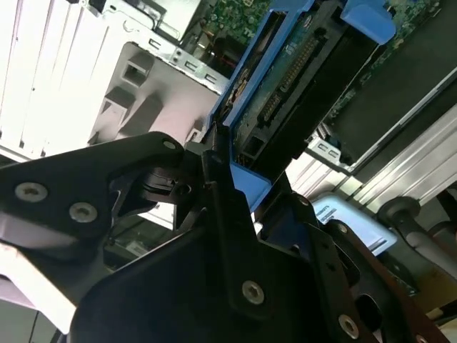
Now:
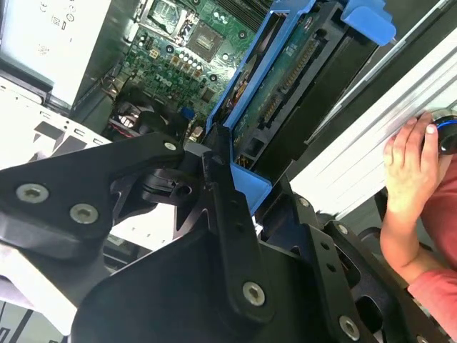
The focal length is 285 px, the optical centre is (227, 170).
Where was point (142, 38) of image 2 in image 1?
out of view
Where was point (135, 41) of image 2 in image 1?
out of view
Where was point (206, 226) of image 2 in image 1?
on the gripper
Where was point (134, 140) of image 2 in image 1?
on the gripper
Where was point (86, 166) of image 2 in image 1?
on the gripper
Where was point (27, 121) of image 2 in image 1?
[92, 94]
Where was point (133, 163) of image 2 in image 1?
on the gripper
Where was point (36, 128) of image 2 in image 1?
[106, 96]
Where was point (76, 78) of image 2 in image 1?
out of view
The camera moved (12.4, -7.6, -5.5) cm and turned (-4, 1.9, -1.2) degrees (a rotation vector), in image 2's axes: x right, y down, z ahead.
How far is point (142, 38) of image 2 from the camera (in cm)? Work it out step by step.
Same point in image 1: out of view, so can't triangulate
Depth by eye ~ 38.8 cm
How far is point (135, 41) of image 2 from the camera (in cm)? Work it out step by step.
Same point in image 1: out of view, so can't triangulate
Depth by eye ~ 40.1 cm
